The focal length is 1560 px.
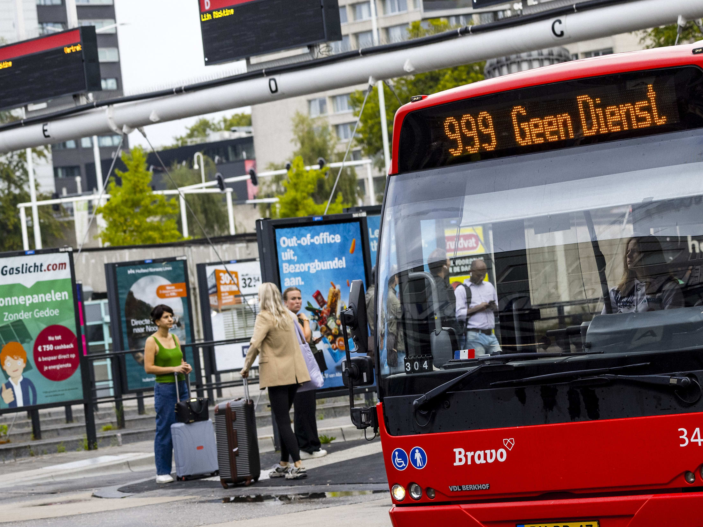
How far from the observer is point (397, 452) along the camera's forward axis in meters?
8.24

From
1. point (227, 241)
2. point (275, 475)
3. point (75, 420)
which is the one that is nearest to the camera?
point (275, 475)

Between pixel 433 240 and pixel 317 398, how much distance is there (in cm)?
1501

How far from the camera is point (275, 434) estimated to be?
18.7 metres

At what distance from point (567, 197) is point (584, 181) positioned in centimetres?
12

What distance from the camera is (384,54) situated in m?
21.9

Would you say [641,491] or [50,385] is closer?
[641,491]

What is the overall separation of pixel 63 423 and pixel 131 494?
452 inches

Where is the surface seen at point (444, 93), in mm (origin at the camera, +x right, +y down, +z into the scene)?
(513, -937, 8610)

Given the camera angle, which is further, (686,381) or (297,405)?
(297,405)

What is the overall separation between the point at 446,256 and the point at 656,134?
49.5 inches

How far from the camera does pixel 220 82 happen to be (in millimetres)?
23386

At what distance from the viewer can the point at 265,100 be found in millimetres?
23937

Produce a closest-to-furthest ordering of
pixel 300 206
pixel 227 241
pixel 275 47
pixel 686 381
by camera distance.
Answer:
pixel 686 381
pixel 275 47
pixel 227 241
pixel 300 206

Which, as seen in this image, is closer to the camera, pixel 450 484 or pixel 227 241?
pixel 450 484

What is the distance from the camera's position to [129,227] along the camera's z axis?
6236 cm

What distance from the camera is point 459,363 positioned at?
315 inches

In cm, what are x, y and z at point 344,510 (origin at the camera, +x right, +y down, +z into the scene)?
(-6, 213, 1345)

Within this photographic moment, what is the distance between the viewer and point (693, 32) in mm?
33750

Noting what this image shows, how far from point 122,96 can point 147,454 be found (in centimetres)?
598

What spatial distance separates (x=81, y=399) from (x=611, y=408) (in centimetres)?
1687

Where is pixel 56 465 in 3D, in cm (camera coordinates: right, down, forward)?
(-419, 287, 2230)

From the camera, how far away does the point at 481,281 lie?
794cm
